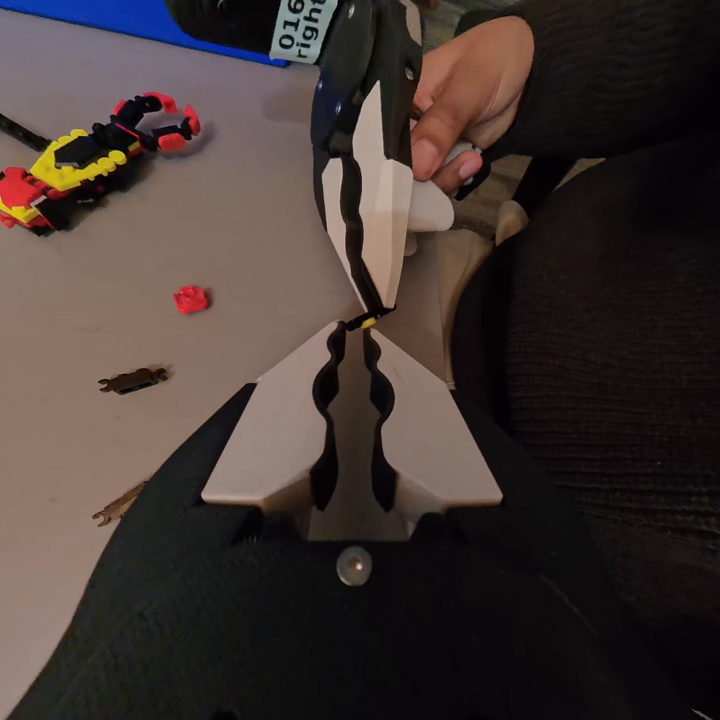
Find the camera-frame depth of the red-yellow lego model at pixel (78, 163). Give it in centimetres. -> 16.4cm.
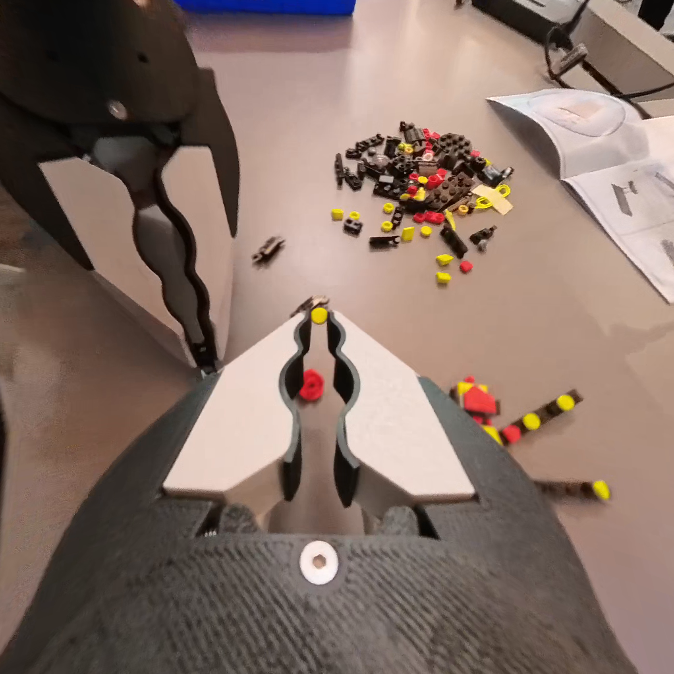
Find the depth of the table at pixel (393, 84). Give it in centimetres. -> 34.5cm.
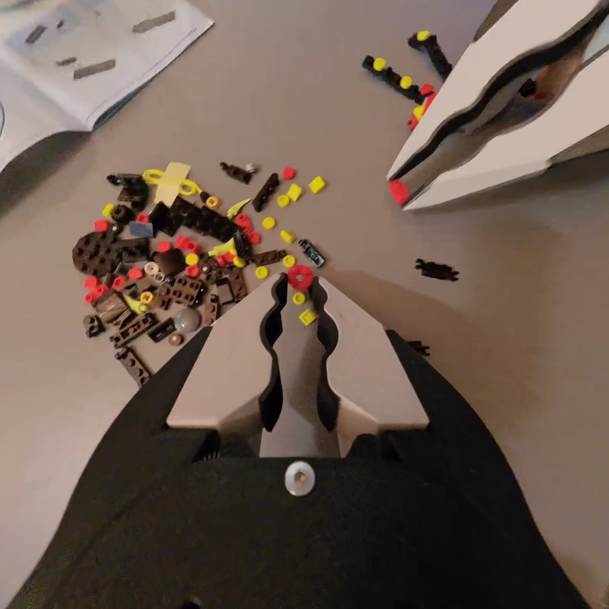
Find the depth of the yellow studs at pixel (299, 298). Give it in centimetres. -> 16.6cm.
